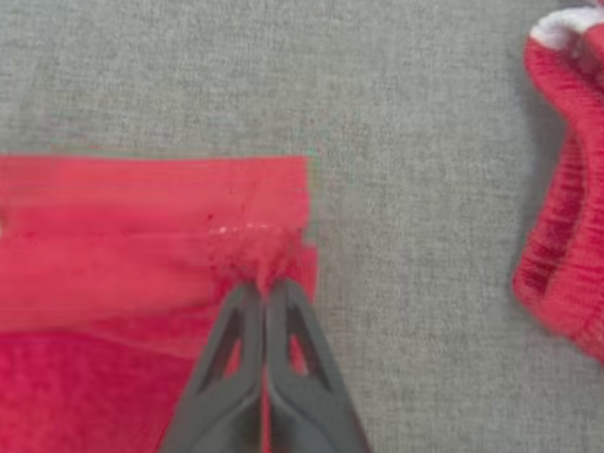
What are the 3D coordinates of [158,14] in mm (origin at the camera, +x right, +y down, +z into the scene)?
(-44, -64, 188)

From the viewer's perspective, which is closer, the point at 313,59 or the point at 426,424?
the point at 426,424

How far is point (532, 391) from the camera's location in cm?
15.6

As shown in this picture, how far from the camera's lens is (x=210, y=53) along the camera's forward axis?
0.603ft

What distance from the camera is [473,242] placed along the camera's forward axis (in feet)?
0.554

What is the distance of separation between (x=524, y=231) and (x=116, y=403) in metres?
0.120

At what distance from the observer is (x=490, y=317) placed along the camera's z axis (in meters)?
0.162

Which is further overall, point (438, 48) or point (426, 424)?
point (438, 48)

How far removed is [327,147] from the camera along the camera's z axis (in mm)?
175

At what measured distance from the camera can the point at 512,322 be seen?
16.2 centimetres

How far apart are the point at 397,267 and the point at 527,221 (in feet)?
0.133

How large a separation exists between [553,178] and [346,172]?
0.055 m

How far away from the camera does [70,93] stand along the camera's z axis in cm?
17.5

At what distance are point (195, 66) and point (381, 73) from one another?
5.5cm

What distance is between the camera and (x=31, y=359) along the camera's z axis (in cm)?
14.4

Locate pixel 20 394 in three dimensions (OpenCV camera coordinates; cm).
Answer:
(-7.0, 4.2, 14.2)

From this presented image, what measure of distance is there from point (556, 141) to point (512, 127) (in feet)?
0.046

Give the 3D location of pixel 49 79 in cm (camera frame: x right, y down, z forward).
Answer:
(-7.4, -4.2, 17.6)

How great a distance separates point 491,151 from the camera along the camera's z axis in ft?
0.590
